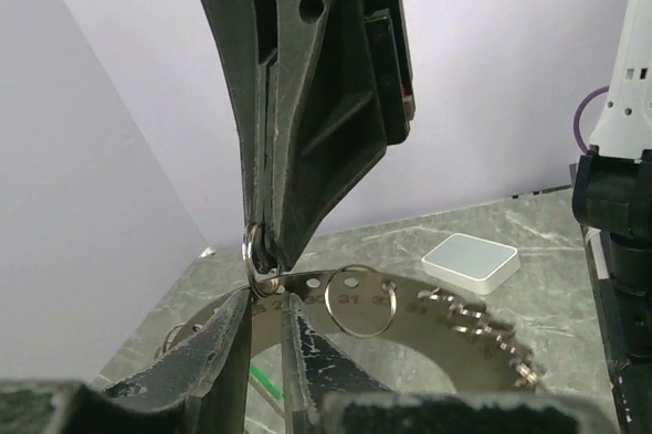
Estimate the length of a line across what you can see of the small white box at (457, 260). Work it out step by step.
True size ~ 10.8 cm
Edge pixels: (428, 252), (512, 275)
Apparent size = sqrt((512 - 428)**2 + (275 - 252)**2) = 87 px
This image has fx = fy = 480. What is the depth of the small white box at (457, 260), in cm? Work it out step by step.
Distance from the camera = focal length * true size / apparent size = 480 * 10.8 / 87 = 59.6 cm
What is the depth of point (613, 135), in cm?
39.5
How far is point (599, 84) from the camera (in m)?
0.631
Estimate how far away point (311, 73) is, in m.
0.149
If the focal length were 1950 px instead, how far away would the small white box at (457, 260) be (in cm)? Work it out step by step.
Distance from the camera = focal length * true size / apparent size = 1950 * 10.8 / 87 = 242.1 cm
